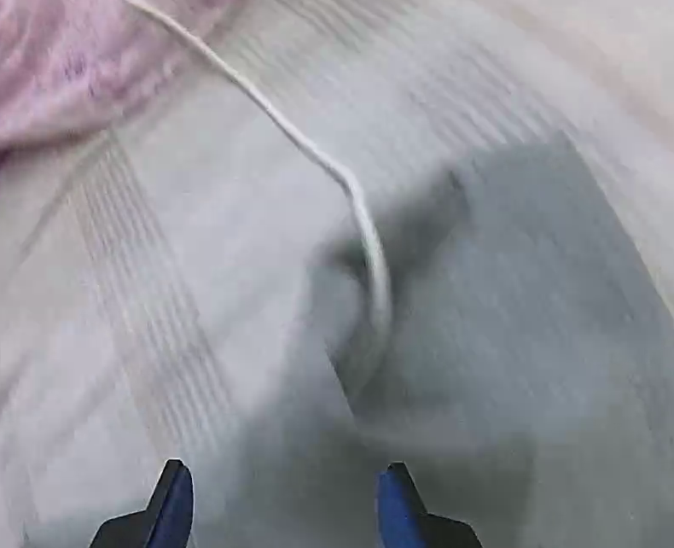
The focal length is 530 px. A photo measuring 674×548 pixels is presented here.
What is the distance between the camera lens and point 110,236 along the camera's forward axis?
34.7 centimetres

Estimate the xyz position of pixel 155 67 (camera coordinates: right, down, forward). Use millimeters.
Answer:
(-135, -163, 368)

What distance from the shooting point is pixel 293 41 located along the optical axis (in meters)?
0.308

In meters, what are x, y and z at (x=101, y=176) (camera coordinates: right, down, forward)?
(-0.179, -0.080, 0.375)

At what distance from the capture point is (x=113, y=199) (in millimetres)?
357

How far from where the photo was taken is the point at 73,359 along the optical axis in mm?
334

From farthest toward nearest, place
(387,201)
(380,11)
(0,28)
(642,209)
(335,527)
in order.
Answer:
(0,28)
(380,11)
(387,201)
(335,527)
(642,209)

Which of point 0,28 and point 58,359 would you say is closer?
point 58,359

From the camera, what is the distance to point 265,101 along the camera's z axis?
30.4 cm

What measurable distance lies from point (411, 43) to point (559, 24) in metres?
0.080

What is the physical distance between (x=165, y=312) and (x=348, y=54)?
0.604 ft

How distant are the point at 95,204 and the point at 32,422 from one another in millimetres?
177

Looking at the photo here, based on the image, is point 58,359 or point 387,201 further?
point 58,359

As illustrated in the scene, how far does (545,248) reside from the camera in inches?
7.86

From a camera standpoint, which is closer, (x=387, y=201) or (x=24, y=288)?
(x=387, y=201)

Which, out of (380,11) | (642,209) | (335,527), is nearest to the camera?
(642,209)

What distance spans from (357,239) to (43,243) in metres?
0.297

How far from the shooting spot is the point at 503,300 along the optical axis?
203 mm

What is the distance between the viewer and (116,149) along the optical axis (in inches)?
14.68

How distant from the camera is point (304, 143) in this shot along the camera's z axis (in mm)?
279

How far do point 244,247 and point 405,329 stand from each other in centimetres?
10.5

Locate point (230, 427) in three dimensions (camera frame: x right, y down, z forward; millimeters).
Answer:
(-53, 76, 251)
